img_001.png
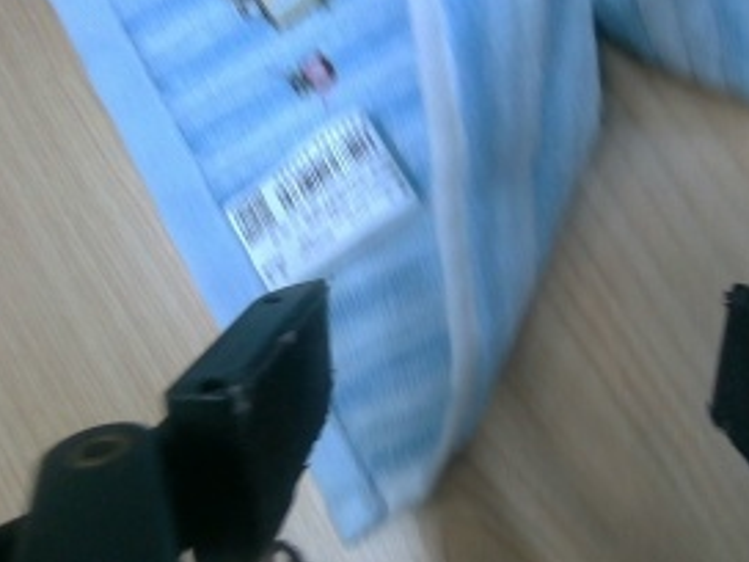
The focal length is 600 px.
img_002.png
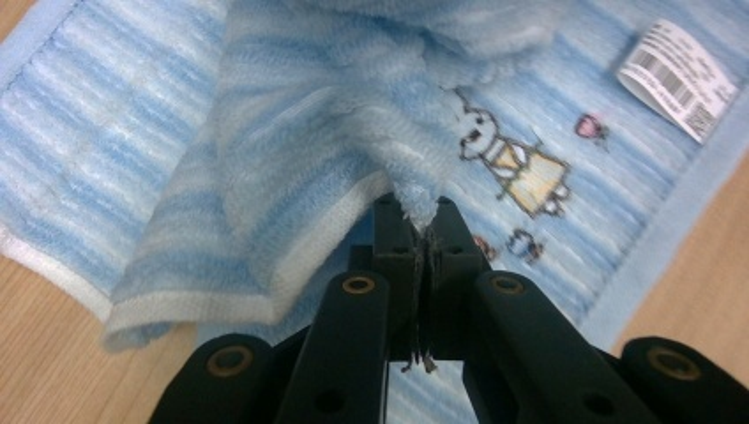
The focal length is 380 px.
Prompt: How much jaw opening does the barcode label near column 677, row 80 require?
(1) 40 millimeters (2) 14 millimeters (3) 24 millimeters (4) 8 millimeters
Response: (1)

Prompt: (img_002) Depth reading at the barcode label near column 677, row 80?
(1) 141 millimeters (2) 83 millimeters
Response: (1)

